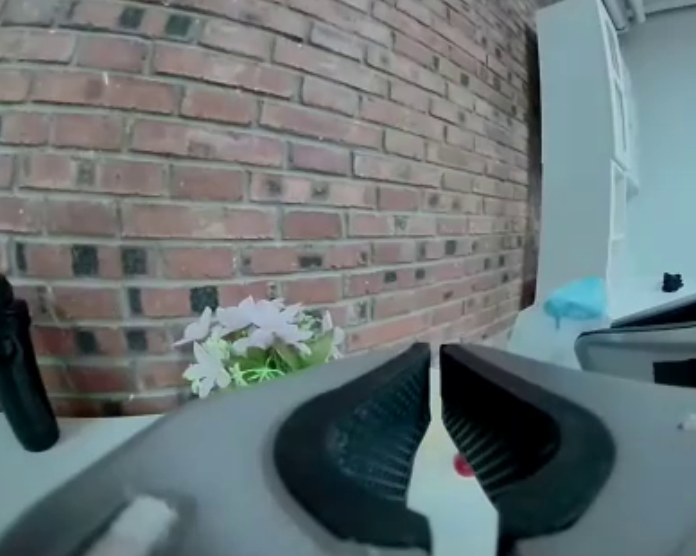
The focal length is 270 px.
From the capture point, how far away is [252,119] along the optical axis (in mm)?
384

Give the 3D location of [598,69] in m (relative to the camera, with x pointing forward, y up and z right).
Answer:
(0.428, 0.628, 0.740)

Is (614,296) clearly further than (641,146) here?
No

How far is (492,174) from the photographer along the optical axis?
667 mm

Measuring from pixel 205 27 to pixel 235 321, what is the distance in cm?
43.2

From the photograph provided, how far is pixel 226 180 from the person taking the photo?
39.6cm

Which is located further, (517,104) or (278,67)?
(517,104)

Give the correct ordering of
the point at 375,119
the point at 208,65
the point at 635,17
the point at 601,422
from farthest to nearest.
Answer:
the point at 635,17, the point at 375,119, the point at 208,65, the point at 601,422

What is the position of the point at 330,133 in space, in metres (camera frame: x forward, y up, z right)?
(0.443, 0.251, -0.041)

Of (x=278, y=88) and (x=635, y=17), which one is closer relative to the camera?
(x=278, y=88)

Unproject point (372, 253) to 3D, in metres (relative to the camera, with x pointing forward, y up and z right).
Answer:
(0.541, 0.047, 0.047)

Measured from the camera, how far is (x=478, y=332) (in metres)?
0.781

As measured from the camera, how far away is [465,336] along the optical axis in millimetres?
750

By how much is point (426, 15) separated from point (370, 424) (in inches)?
30.44

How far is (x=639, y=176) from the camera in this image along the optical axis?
92.7 centimetres

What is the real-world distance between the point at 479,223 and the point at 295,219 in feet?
1.668

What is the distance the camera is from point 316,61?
392 mm

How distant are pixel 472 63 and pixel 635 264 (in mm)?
1612

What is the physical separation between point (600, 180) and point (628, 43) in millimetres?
1681

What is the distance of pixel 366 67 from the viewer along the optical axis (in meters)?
0.430

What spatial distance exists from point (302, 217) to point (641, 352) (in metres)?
0.459

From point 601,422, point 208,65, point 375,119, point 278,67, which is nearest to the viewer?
point 601,422

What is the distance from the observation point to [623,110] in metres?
0.513
